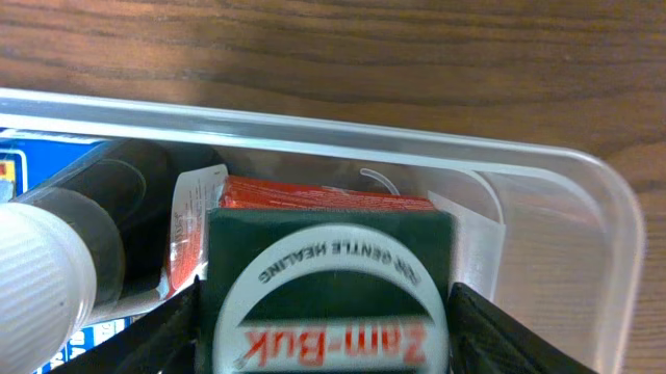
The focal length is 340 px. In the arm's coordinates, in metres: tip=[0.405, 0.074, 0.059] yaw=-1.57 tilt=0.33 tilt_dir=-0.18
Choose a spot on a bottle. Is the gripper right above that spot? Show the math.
Bottle: at (84, 234)
Where the gripper would land: (329, 309)
Error right in the picture ≈ -0.049 m
Error up in the picture ≈ 0.028 m
Picture right, in the arm's axes = (cos(yaw), sin(yaw)) = (cos(-1.57), sin(-1.57)) = (0.001, -1.000)
Picture up, in the arm's axes = (-sin(yaw), cos(yaw)) = (1.000, 0.001)
Move = error right * picture right + error up * picture up = -0.049 * (0.001, -1.000) + 0.028 * (1.000, 0.001) = (0.028, 0.049) m
Goal = tip + move = (0.405, 0.074) + (0.028, 0.049) = (0.433, 0.123) m
Length of the move = sqrt(0.028^2 + 0.049^2) = 0.056 m
Lined up (within 0.02 m)? 0.056 >= 0.02, so no
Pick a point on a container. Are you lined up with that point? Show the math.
Container: at (539, 195)
Where the gripper would land: (329, 309)
Error right in the picture ≈ 0.109 m
Error up in the picture ≈ 0.024 m
Picture right, in the arm's axes = (cos(yaw), sin(yaw)) = (cos(-1.57), sin(-1.57)) = (0.001, -1.000)
Picture up, in the arm's axes = (-sin(yaw), cos(yaw)) = (1.000, 0.001)
Move = error right * picture right + error up * picture up = 0.109 * (0.001, -1.000) + 0.024 * (1.000, 0.001) = (0.024, -0.109) m
Goal = tip + move = (0.405, 0.074) + (0.024, -0.109) = (0.429, -0.035) m
Length of the move = sqrt(0.024^2 + (-0.109)^2) = 0.112 m
Lined up (within 0.02 m)? 0.112 >= 0.02, so no
